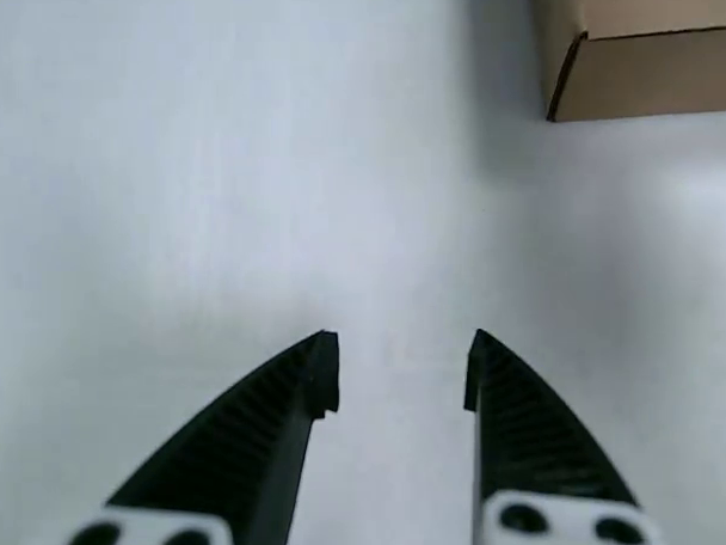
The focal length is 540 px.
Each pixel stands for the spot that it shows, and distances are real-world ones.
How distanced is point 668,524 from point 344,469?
10.5 cm

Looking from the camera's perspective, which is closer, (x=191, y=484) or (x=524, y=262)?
(x=191, y=484)

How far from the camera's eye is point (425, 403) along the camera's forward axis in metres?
0.191

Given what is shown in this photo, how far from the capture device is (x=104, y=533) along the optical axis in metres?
0.072

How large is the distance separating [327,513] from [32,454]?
115mm

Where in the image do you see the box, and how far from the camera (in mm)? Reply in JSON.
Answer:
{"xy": [635, 68], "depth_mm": 185}

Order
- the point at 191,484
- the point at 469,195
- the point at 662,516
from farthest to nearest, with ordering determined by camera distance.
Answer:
the point at 469,195, the point at 662,516, the point at 191,484

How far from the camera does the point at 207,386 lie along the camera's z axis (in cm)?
20.4

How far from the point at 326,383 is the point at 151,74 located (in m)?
0.197

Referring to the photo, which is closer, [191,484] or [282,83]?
[191,484]

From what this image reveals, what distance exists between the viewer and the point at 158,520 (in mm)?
74

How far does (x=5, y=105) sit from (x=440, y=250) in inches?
8.75

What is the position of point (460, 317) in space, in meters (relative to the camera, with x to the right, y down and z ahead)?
(0.036, 0.017, 0.199)

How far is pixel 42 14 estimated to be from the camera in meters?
0.278

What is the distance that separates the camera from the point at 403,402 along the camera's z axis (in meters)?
0.192

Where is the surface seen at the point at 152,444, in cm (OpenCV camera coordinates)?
(-7.7, 6.3, 20.0)

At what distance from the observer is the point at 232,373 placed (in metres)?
0.204

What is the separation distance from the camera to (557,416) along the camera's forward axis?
0.325 feet
